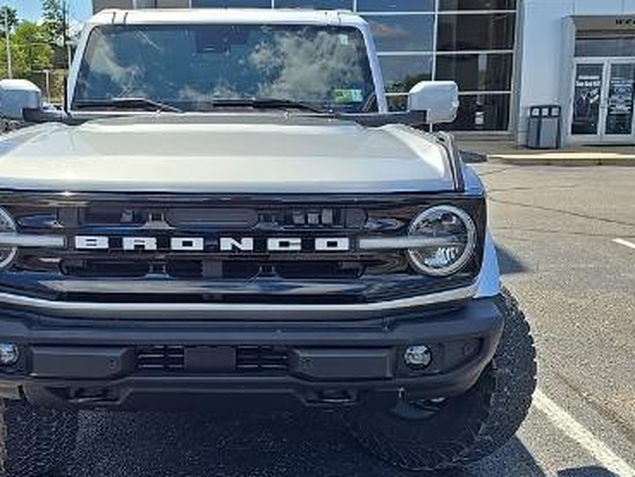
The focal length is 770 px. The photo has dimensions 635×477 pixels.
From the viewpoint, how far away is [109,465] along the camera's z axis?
3432 millimetres

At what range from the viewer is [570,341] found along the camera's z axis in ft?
17.9

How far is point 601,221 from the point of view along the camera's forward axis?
10460 millimetres

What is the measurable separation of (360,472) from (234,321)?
1.34 metres

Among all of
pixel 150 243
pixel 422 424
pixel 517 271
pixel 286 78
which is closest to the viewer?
pixel 150 243

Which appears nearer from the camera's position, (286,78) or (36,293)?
(36,293)

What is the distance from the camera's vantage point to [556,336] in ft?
18.2

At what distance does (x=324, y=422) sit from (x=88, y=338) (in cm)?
187

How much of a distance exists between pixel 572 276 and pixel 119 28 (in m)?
4.83

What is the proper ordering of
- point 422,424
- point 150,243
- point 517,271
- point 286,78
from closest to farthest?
point 150,243
point 422,424
point 286,78
point 517,271

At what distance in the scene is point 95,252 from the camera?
2.48 m

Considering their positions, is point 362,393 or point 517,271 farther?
point 517,271

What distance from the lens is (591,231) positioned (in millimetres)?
9673

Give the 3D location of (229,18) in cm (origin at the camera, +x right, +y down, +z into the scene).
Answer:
(-49, -123, 432)

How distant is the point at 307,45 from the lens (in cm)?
427

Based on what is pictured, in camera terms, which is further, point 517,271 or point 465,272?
point 517,271

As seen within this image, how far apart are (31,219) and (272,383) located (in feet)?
3.16

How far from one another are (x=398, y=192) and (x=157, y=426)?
6.48 ft

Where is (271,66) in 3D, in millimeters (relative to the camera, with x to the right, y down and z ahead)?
(-254, -922, 4182)

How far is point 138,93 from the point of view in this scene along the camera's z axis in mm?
4044

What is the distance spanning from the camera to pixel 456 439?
3218 mm

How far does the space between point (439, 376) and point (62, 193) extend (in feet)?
4.49

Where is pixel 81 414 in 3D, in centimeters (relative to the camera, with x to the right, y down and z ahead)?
(-126, 94, 402)
